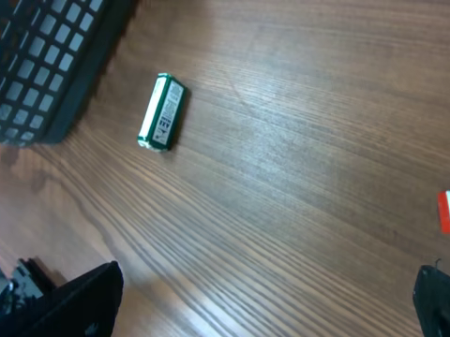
* **gap fingertips the small green box located at (159, 124):** 34.0 cm.
